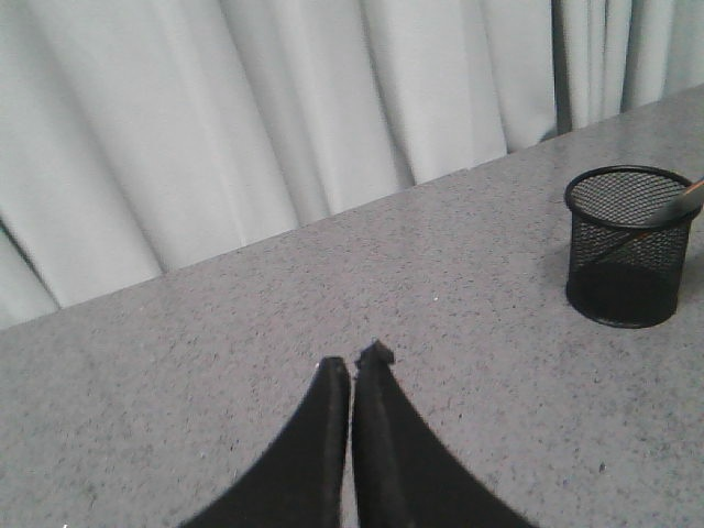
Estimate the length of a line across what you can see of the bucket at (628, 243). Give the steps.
Real span ≈ 12.5 cm
Edges: (634, 166), (634, 328)
Apparent span = 328 − 166 = 162 px
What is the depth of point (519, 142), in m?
0.726
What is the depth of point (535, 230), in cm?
54.2
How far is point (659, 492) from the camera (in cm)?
31.2
